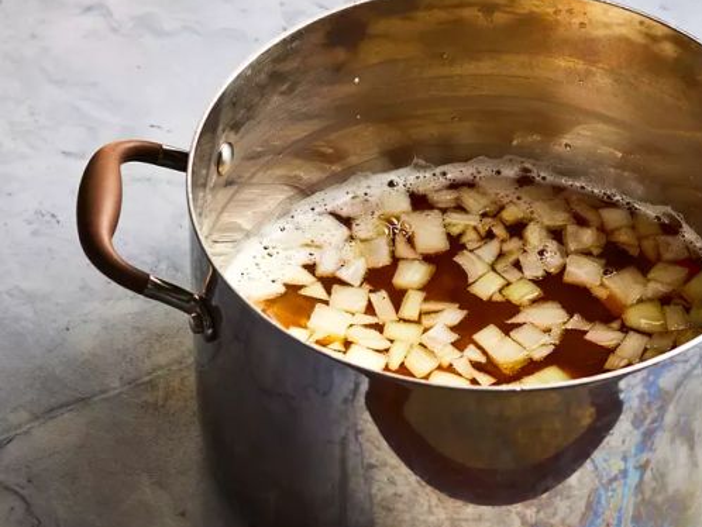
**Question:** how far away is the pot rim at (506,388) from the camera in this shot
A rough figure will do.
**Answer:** 981 mm.

